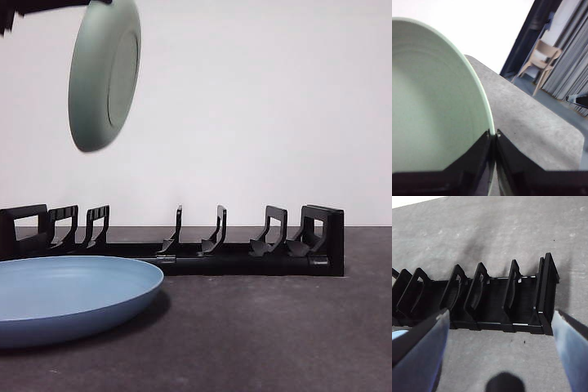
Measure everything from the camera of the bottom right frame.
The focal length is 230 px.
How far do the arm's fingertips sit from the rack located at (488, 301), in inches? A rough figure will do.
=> 13 in
